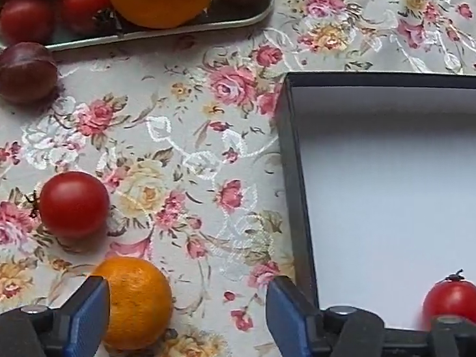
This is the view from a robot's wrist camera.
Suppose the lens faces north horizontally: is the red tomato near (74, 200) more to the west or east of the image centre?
West.
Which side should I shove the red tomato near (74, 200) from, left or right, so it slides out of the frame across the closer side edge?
Right.
